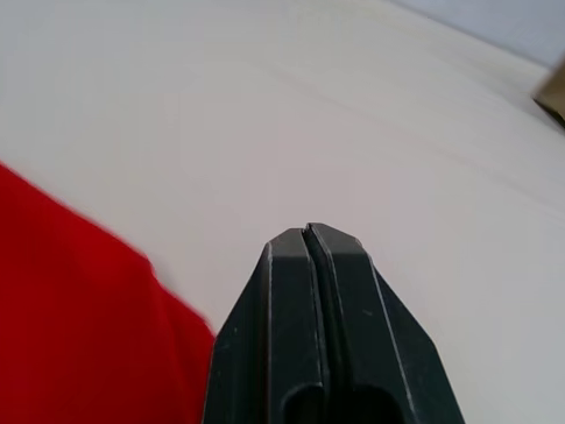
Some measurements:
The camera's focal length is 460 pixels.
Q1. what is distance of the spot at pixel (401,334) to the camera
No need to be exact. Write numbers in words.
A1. six centimetres

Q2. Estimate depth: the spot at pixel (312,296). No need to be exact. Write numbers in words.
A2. seven centimetres

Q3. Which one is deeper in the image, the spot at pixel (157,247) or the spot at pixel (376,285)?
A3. the spot at pixel (157,247)

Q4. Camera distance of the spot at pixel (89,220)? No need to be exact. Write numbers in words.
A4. fifteen centimetres

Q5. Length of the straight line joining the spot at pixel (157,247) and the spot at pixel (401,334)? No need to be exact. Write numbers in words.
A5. ten centimetres

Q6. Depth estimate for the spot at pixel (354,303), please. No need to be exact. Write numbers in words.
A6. seven centimetres

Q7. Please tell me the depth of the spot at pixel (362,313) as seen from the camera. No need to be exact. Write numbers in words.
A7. six centimetres

